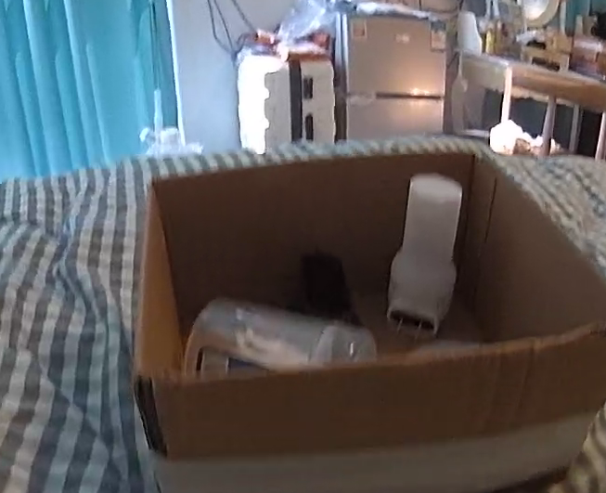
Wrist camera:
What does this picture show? It shows an open cardboard box with a few items inside, resting on a bed with a checked cover in a lived-in room.
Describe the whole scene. An open cardboard box sits on a checked bedcover, holding a clear plastic container lying on its side, a white object standing upright and a dark item. Behind the bed are a teal curtain, a small silver two-door fridge and a cluttered table.
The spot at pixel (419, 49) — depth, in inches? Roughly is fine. 79
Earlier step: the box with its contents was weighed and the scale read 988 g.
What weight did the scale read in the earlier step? 988 g
